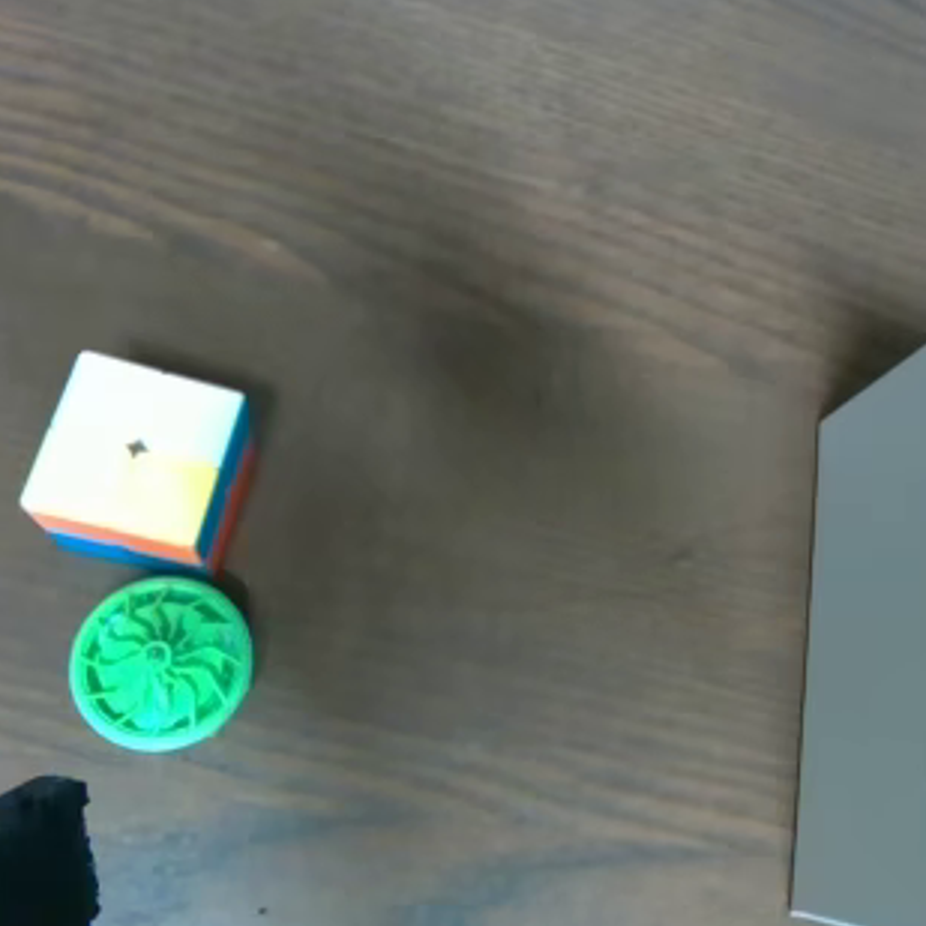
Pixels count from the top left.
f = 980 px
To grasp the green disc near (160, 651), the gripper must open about 5.1 centimetres.
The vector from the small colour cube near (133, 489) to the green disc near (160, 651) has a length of 5.0 centimetres.
